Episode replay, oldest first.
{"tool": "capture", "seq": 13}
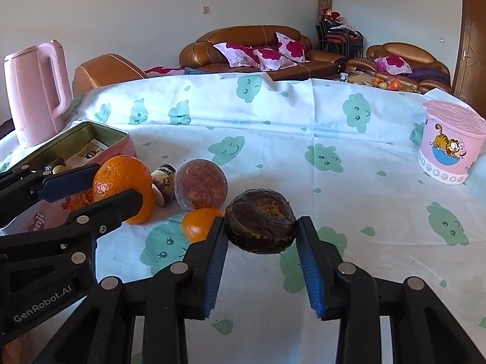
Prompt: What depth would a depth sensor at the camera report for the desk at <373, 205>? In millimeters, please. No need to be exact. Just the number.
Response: 214

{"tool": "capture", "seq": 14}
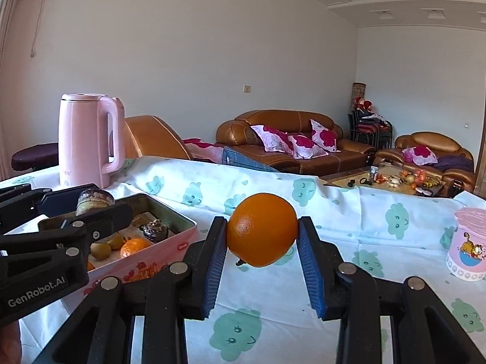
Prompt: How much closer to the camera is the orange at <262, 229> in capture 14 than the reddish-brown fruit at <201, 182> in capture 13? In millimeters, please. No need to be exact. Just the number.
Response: 82

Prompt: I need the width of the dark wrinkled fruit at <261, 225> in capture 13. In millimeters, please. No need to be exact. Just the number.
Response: 34

